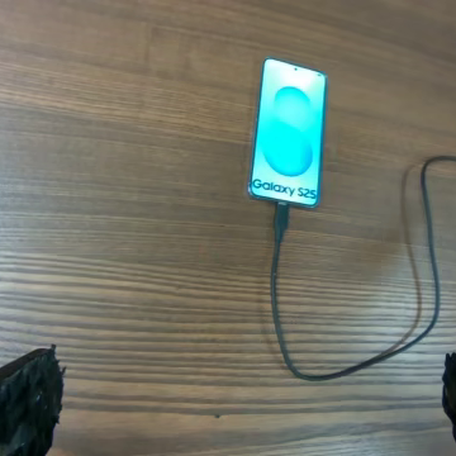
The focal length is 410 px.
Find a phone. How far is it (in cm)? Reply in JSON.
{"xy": [289, 134], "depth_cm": 40.0}
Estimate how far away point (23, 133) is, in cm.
33.0
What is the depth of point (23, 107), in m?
0.334
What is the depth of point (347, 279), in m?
0.402
